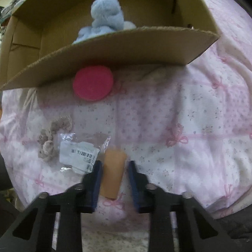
Query: Distance from camera to the spot at pixel (x=41, y=162) minus distance to the tan sponge near (x=112, y=174): what is it?
Result: by 4.3 cm
Query: Distance from camera to the spot at pixel (x=17, y=94) minus distance to the barcode label near (x=79, y=153): what is it?
Result: by 6.2 cm
Query: Distance from camera to the spot at pixel (x=132, y=228) minus distance to the spot at pixel (x=119, y=41): what is it?
Result: by 2.5 cm
Query: How far is the spot at pixel (x=18, y=139) from me, looking through this camera?
Result: The spot at pixel (x=18, y=139) sits about 18.3 cm away.
